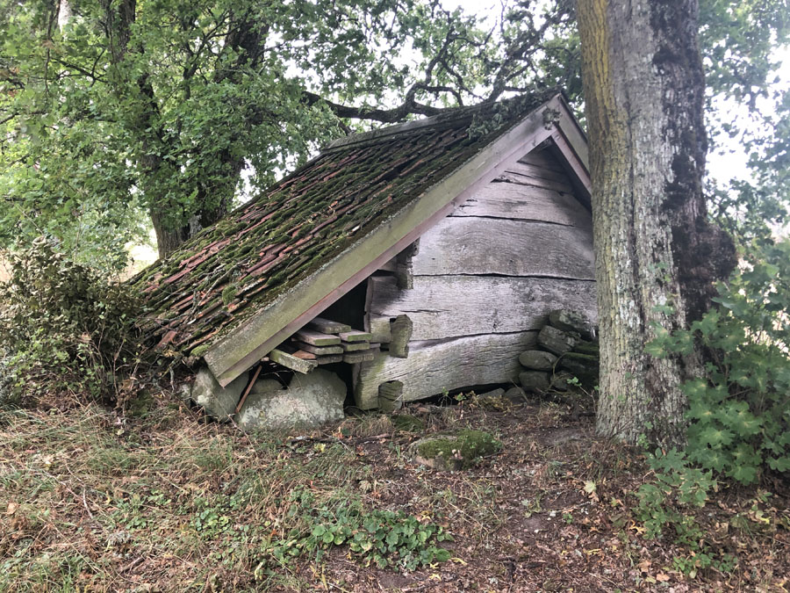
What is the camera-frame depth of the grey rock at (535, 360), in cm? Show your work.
Opposite edges: (518, 357), (557, 363)
Physical size parallel to the image plane ~ 41.3 cm
Size in pixels = sqrt((557 - 518)**2 + (363 - 357)**2) = 39 px
Focal length ~ 520 px
Distance from the camera = focal length * physical size / size in pixels = 520 * 41.3 / 39 = 550.7 cm
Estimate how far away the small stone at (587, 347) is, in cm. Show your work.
Opposite edges: (572, 350), (599, 353)
Physical size parallel to the image plane ~ 27.6 cm
Size in pixels = sqrt((599 - 572)**2 + (353 - 350)**2) = 27 px
Distance from the camera = focal length * physical size / size in pixels = 520 * 27.6 / 27 = 531.6 cm
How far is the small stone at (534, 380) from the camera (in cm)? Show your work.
Opposite edges: (518, 381), (550, 381)
Physical size parallel to the image plane ~ 33.5 cm
Size in pixels = 550 - 518 = 32 px
Distance from the camera = focal length * physical size / size in pixels = 520 * 33.5 / 32 = 544.4 cm
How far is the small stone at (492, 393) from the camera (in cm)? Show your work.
Opposite edges: (479, 398), (504, 390)
Physical size parallel to the image plane ~ 28.0 cm
Size in pixels = sqrt((504 - 479)**2 + (398 - 390)**2) = 26 px
Distance from the camera = focal length * physical size / size in pixels = 520 * 28.0 / 26 = 560.0 cm
